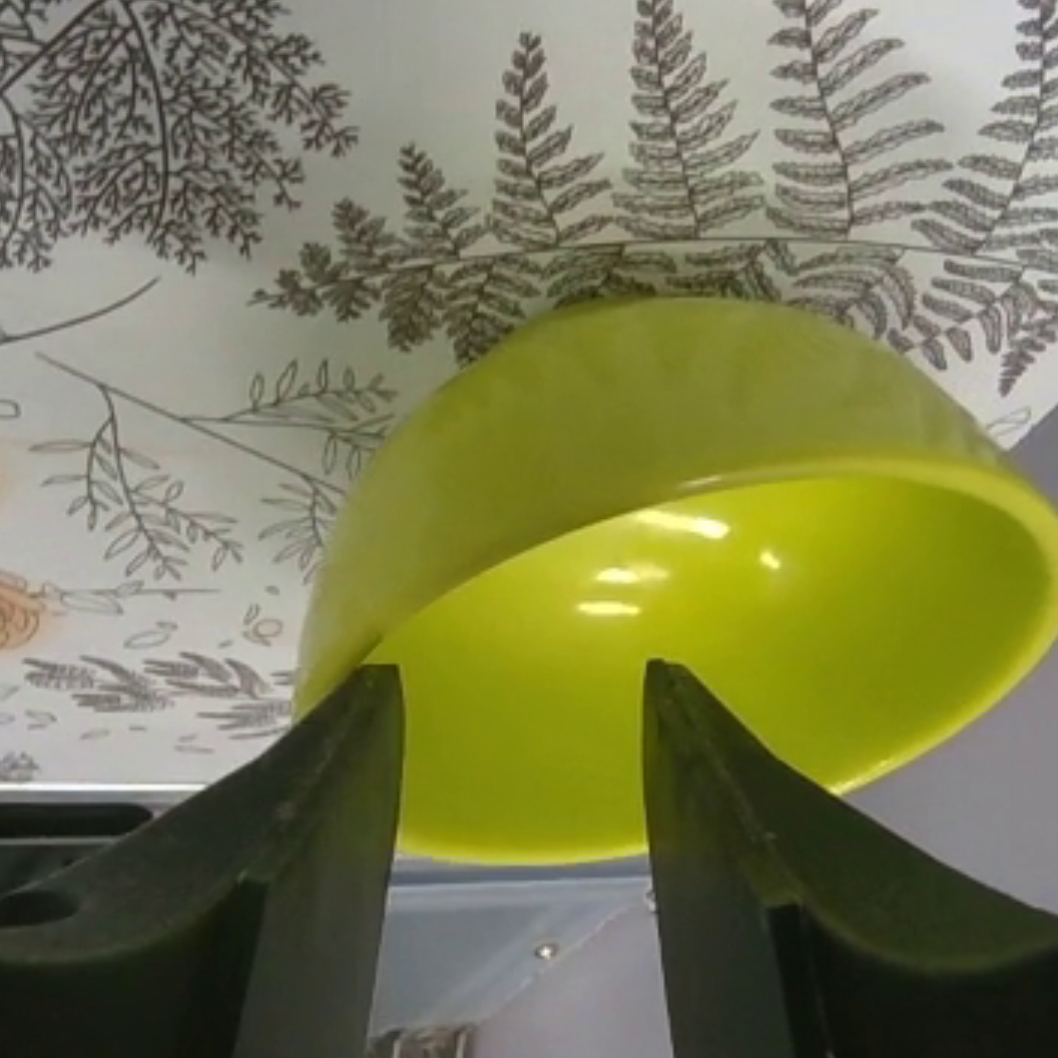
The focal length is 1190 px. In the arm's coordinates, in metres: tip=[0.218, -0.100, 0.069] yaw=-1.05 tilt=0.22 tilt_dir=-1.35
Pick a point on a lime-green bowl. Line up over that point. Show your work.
Lime-green bowl: at (524, 512)
Going straight down, the gripper lands at: (439, 346)
Gap right in the picture ≈ 0.002 m
Gap up in the picture ≈ 0.028 m (as if seen from straight overhead; perspective puts the point's pixel below the landing spot)
Picture right, in the arm's axes = (cos(yaw), sin(yaw)) = (cos(-1.05), sin(-1.05)) = (0.498, -0.867)
Picture up, in the arm's axes = (-sin(yaw), cos(yaw)) = (0.867, 0.498)
Move = gap right * picture right + gap up * picture up = 0.002 * (0.498, -0.867) + 0.028 * (0.867, 0.498) = (0.025, 0.012) m
New position = tip + move = (0.218, -0.100) + (0.025, 0.012) = (0.243, -0.088) m
Length of the move = sqrt(0.025^2 + 0.012^2) = 0.028 m
Lined up to begin with (within 0.02 m)? 0.028 >= 0.02, so no
